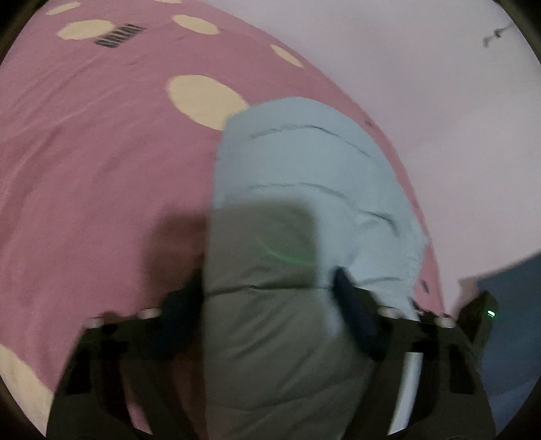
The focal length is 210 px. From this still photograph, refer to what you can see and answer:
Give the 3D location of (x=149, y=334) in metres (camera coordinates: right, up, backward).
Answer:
(-0.043, -0.041, -0.058)

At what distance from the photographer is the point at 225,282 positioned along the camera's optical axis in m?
0.094

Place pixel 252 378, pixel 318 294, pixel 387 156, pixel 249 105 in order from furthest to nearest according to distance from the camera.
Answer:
pixel 387 156 > pixel 249 105 > pixel 318 294 > pixel 252 378

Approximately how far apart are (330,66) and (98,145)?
75.1 cm

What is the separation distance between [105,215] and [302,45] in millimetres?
740

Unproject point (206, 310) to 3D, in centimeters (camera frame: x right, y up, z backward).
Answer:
(-3.0, -4.4, -9.2)

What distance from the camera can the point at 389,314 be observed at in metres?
0.071

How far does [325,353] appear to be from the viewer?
0.235 feet

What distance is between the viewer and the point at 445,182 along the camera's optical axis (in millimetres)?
684

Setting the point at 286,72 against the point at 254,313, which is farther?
the point at 286,72

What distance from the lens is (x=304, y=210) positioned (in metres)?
0.109

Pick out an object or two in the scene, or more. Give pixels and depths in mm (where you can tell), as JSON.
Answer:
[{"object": "jacket", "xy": [304, 210], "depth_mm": 109}, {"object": "bed", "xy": [84, 162]}]

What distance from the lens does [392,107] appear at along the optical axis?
66.7 centimetres

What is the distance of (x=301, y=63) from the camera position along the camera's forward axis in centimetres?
47.7

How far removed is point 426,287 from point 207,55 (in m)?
0.679

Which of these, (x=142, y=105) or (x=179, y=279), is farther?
(x=142, y=105)

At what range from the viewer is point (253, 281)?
0.090 meters

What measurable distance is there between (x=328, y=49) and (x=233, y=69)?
0.502 m
